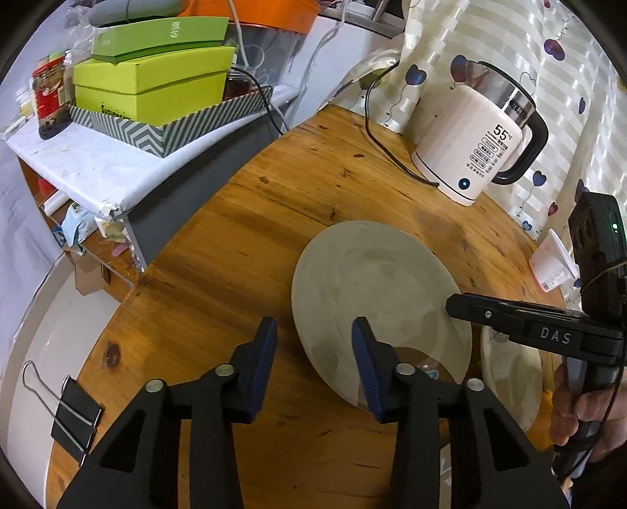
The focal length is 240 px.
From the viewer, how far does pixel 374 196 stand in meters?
0.255

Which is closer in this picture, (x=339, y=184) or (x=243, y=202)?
(x=243, y=202)

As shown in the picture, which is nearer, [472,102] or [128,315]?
[128,315]

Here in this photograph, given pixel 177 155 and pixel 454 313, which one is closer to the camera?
pixel 454 313

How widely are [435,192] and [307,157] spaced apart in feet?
0.692

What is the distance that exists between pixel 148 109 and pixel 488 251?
47.3 cm

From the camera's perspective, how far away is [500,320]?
0.123 metres

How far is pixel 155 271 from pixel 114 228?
0.376 metres

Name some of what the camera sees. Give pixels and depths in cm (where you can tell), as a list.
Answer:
- jar [49,98]
- white electric kettle [473,145]: 26.8 cm
- pale grey plate [372,290]: 16.8 cm
- binder clip [74,419]
- round wooden table [274,204]: 20.0 cm
- paper packet [552,266]

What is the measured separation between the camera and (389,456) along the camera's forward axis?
0.361ft

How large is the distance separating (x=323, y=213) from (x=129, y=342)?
0.182 metres

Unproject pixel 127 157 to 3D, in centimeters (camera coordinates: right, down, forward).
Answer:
(-19.6, -11.2, 18.3)

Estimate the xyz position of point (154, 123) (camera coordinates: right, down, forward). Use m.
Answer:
(-0.171, -0.151, 0.188)

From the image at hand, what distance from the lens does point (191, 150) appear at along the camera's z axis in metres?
0.223

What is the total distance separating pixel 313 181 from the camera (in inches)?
9.29

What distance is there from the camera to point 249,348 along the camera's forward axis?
9.6cm

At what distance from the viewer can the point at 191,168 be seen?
25.4 centimetres

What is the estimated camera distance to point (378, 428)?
121 millimetres
